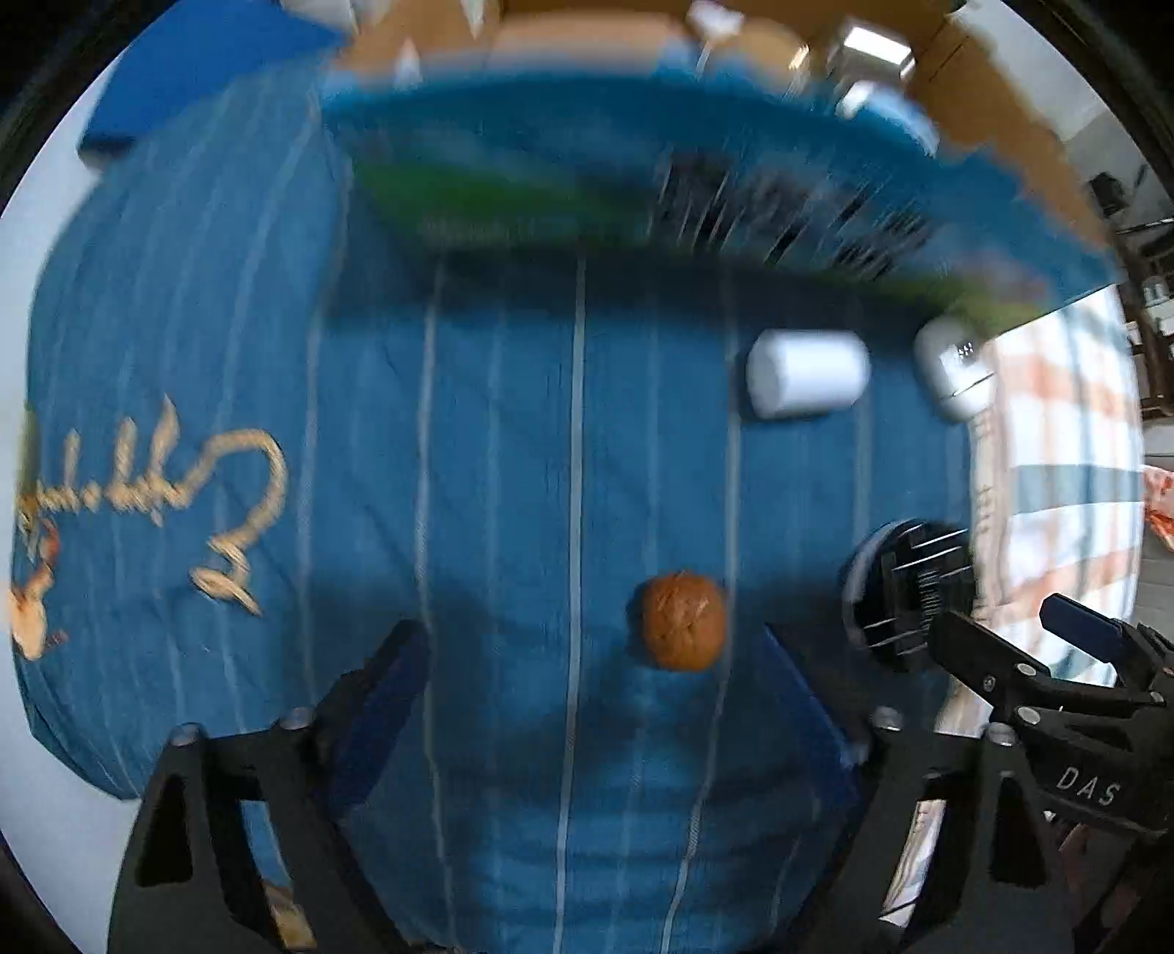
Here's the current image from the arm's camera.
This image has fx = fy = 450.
**Question:** What's the camera's distance to the black round tin near x=906, y=595?
1. 9.5 cm
2. 15.4 cm
3. 24.8 cm
4. 40.0 cm
**Answer:** 2

**Question:** Kindly provide the distance between the white rounded case near x=952, y=366 and the blue striped cloth near x=478, y=439.
1. 22.8 cm
2. 36.5 cm
3. 14.2 cm
4. 58.4 cm
**Answer:** 1

**Question:** Quick one: is the brown walnut-like nut near x=684, y=621 under 2.2 cm wide?
1. Yes
2. No
**Answer:** 2

**Question:** Identify whichever of the white cylinder near x=807, y=372 and the blue striped cloth near x=478, y=439 lies farther from the camera.
1. the blue striped cloth
2. the white cylinder
**Answer:** 1

